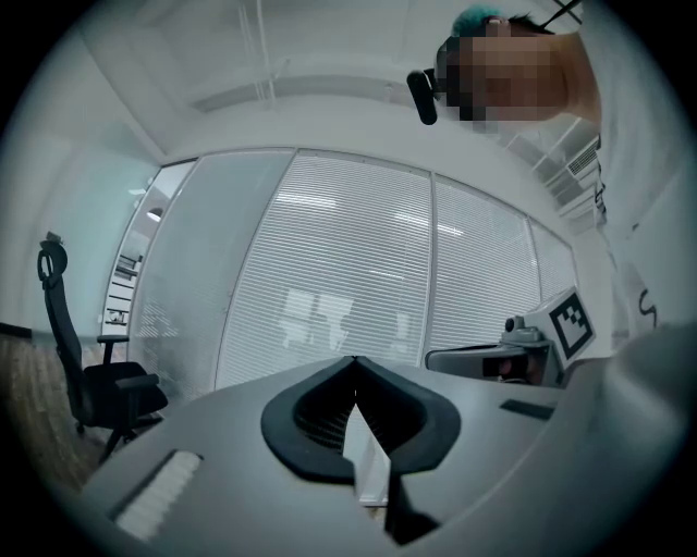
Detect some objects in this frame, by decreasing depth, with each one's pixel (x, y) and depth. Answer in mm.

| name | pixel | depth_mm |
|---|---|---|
| white window blind | [486, 271] | 926 |
| white window blind | [338, 261] | 905 |

